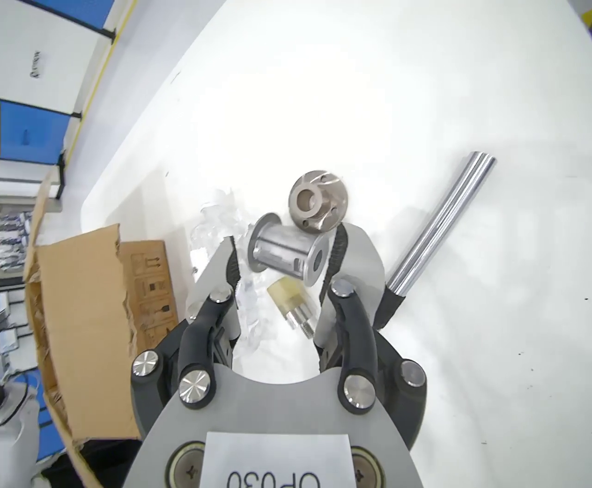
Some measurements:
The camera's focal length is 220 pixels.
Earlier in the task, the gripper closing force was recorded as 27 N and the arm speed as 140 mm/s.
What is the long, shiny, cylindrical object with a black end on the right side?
A metal rod

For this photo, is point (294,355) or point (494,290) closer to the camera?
point (494,290)

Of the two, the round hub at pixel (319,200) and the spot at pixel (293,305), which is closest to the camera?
round hub

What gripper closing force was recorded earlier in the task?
27 N

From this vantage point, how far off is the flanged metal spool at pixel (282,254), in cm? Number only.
17.1

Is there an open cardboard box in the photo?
Yes, an open cardboard box is visible on the left.

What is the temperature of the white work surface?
The temperature of the white work surface cannot be determined from the photo.

